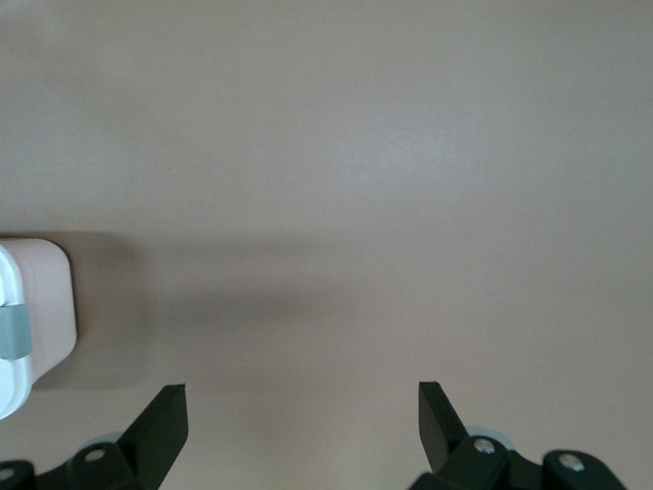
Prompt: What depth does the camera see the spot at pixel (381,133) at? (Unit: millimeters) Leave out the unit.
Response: 571

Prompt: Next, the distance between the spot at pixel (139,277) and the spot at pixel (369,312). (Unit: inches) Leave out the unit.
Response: 14.3

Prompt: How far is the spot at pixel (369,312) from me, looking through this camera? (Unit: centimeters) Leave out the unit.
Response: 61.1

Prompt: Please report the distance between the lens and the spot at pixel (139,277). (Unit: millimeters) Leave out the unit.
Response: 613

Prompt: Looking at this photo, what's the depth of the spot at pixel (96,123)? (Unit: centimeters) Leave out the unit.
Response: 58.0

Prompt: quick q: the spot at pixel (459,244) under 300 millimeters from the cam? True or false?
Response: False.

